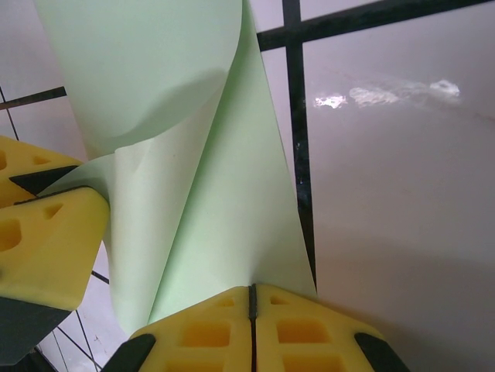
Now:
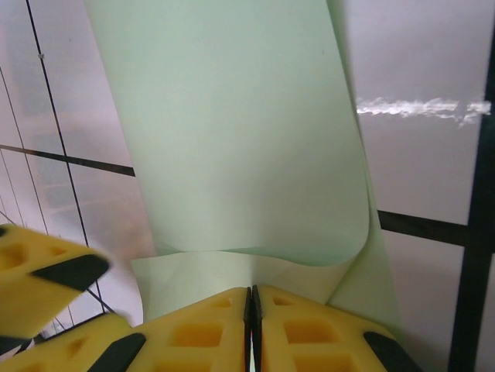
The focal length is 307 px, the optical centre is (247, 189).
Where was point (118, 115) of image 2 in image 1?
[40, 35]
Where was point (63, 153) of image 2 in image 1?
[2, 101]
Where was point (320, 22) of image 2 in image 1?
out of view
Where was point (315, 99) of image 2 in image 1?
out of view
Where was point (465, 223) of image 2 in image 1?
[283, 24]
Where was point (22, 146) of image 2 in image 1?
out of view
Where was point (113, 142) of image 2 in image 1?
[40, 67]
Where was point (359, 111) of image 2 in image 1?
out of view
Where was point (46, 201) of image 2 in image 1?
out of view
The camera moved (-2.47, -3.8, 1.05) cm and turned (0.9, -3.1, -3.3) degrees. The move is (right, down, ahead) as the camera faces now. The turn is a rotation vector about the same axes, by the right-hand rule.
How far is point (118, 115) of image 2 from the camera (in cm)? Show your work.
Match in image 1: (40, 35)
Lens distortion: small
Corrected for the turn = (40, 35) rotated by (-0.9, 3.1, 3.3) degrees = (73, 35)
Parallax in y = 35 - 115 = -80 px
Pixels from centre = 35 - 189 = -154 px
Depth = (focal length * move down - pixels from centre * move ahead) / parallax = (307 * (-3.8) - (-154) * 1.05) / (-80) = (-1166.6 - (-161.7)) / (-80) = -1004.9 / (-80) = 12.6 cm
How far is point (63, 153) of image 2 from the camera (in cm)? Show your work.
Match in image 1: (2, 101)
Lens distortion: small
Corrected for the turn = (2, 101) rotated by (-0.9, 3.1, 3.3) degrees = (34, 97)
Parallax in y = 97 - 153 = -56 px
Pixels from centre = 97 - 189 = -92 px
Depth = (focal length * move down - pixels from centre * move ahead) / parallax = (307 * (-3.8) - (-92) * 1.05) / (-56) = (-1166.6 - (-96.6)) / (-56) = -1070 / (-56) = 19.1 cm
